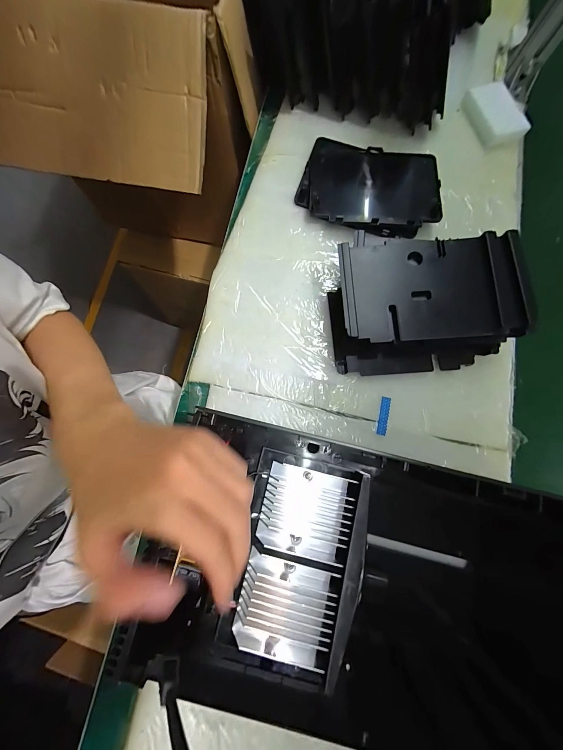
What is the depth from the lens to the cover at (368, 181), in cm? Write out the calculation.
Edges: (299, 183), (442, 205)
True span parallel to the image plane ≈ 21.2 cm
Span in the image = √((442 - 299)² + (205 - 183)²) = 145 px
Focal length ≈ 280 px
Distance = focal length × true span / span in the image = 280 × 21.2 / 145 = 40.9 cm
